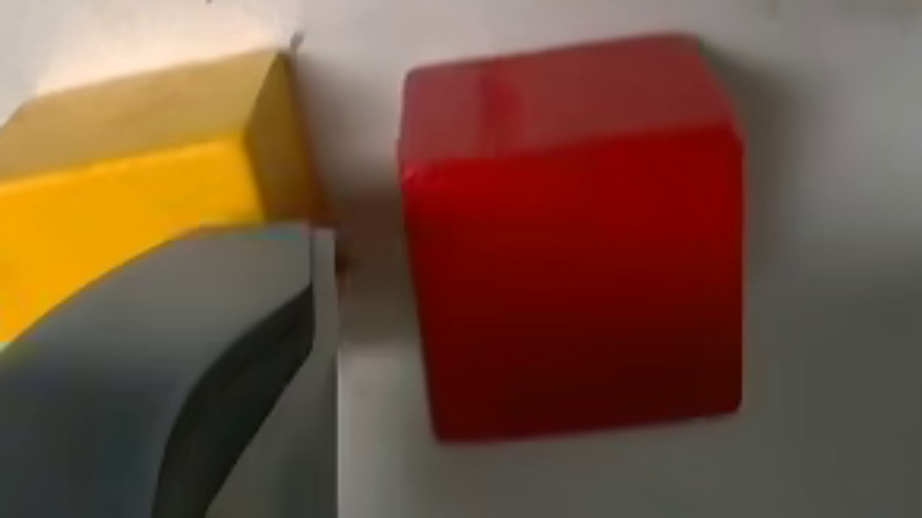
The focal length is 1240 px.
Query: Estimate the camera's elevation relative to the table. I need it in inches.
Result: 7.1 inches
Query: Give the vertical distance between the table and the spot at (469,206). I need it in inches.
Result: 1.6 inches
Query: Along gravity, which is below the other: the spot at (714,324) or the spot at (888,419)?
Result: The spot at (888,419)
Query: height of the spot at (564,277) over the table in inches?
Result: 1.6 inches
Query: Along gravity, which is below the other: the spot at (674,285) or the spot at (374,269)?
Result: The spot at (374,269)
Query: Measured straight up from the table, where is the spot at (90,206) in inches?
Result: 1.5 inches
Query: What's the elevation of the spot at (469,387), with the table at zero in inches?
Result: 1.6 inches
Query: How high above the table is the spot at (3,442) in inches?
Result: 4.2 inches
